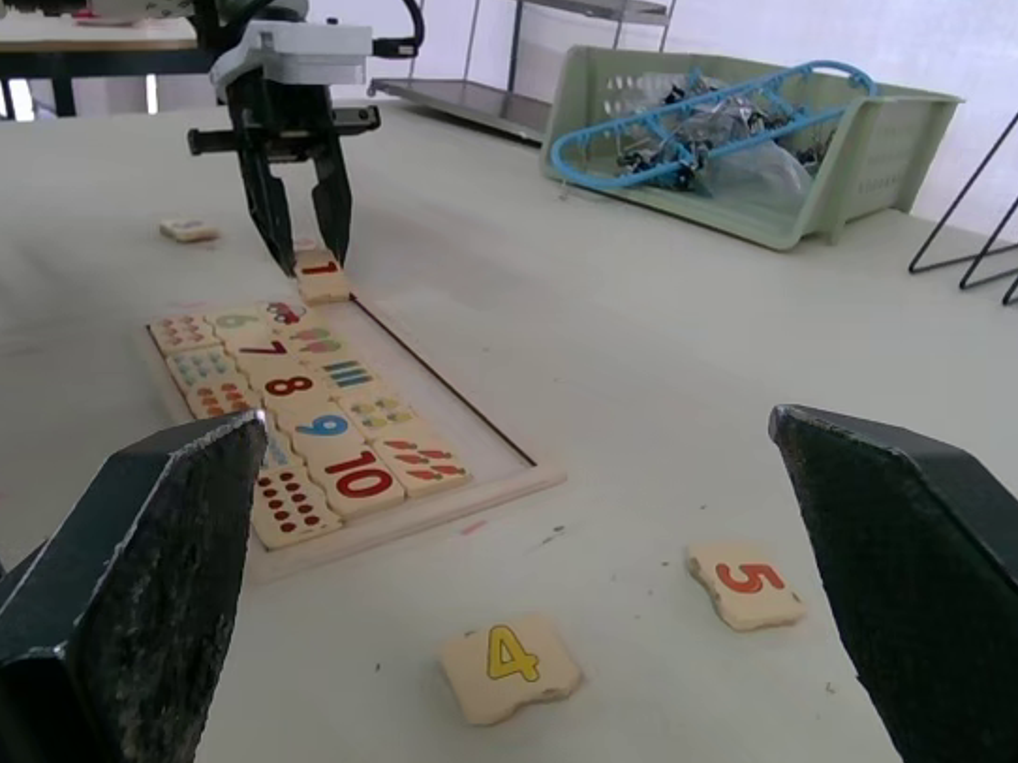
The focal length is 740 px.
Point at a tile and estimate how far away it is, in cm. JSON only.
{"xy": [509, 666], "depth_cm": 21.0}
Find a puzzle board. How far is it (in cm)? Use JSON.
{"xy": [226, 365], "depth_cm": 34.4}
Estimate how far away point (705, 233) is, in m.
0.58
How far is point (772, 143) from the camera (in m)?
0.65
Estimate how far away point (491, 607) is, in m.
0.24
